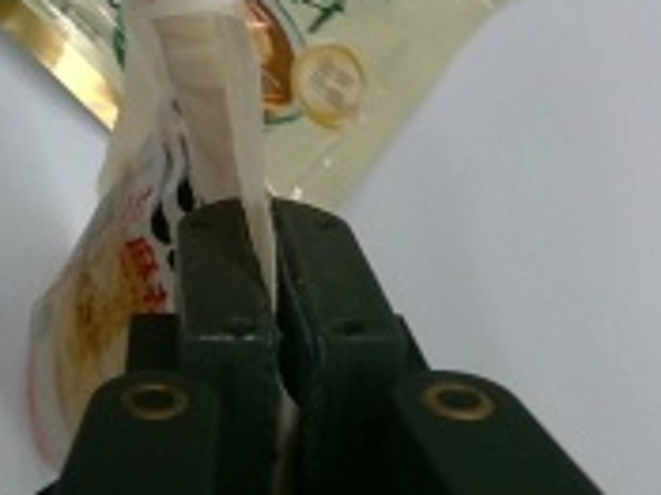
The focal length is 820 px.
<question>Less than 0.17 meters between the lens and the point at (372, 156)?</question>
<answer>No.</answer>
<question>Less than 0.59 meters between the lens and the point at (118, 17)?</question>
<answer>Yes.</answer>
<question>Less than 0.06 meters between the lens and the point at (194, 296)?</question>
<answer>No.</answer>
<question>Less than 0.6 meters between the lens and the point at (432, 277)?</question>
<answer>Yes.</answer>
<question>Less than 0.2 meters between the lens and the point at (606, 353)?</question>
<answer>No.</answer>
